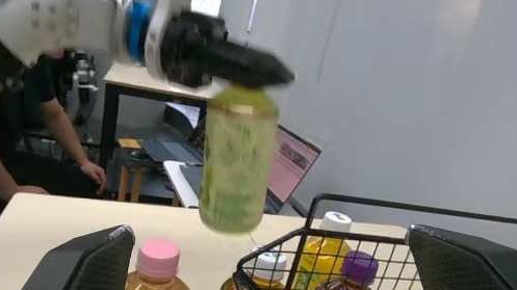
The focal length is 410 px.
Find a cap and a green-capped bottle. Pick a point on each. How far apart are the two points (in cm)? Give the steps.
Cap: pixel (158, 260), depth ~ 28.5 cm
Green-capped bottle: pixel (241, 125), depth ~ 31.7 cm
Gap in the image plane ~ 11.6 cm
Depth gap = 31.7 - 28.5 = 3.2 cm
Straight-line distance = sqrt(gap in the image plane**2 + depth gap**2) = sqrt(11.6**2 + 3.2**2) = 12.0 cm
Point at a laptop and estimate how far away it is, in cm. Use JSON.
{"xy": [294, 156], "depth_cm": 119.2}
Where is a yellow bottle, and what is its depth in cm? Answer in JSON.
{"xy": [325, 253], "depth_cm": 34.5}
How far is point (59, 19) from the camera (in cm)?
31.8
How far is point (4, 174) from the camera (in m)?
1.052
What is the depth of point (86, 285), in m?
0.073
